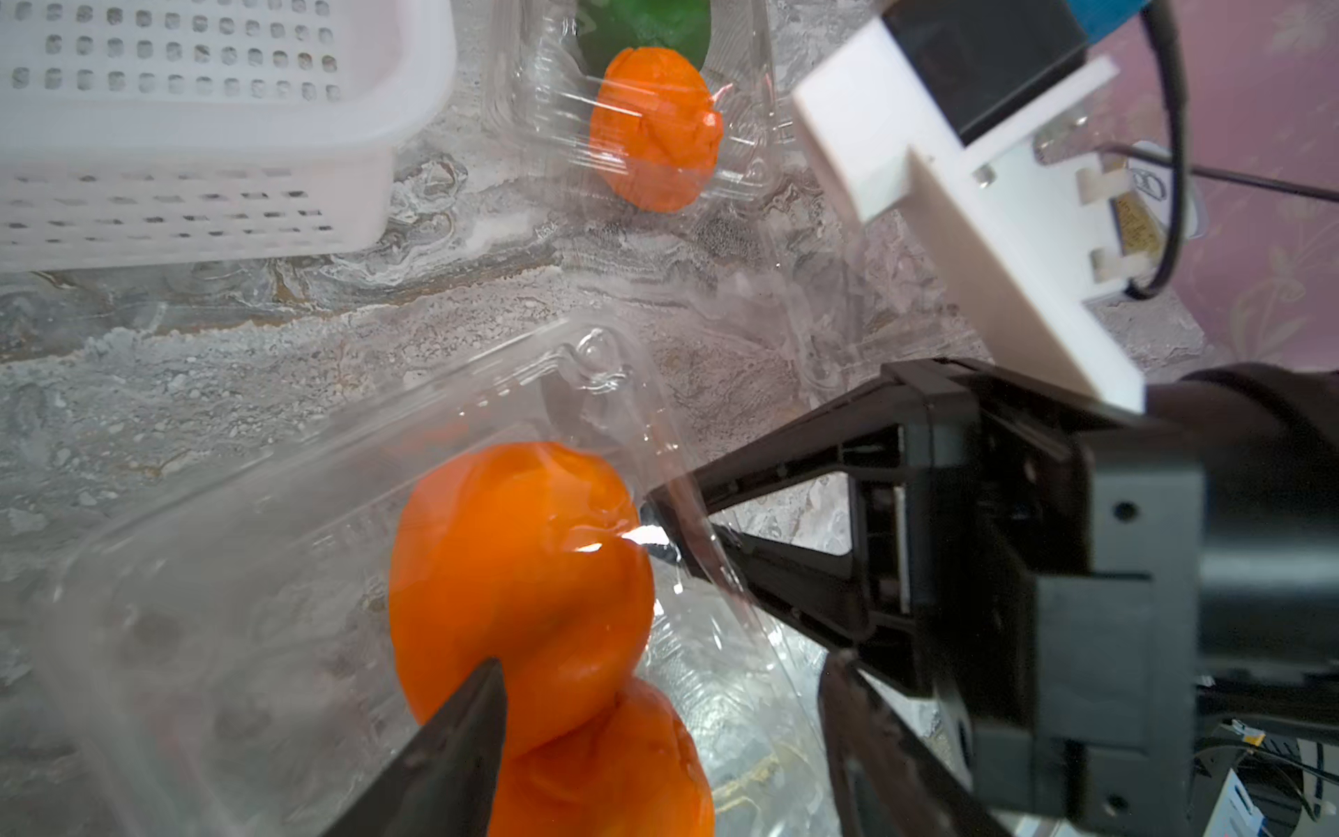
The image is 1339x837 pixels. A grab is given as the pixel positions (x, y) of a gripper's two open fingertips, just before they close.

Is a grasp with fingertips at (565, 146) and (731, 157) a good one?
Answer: Yes

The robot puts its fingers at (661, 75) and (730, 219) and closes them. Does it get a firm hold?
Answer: No

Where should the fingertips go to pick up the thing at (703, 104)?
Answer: [[573, 109], [726, 188]]

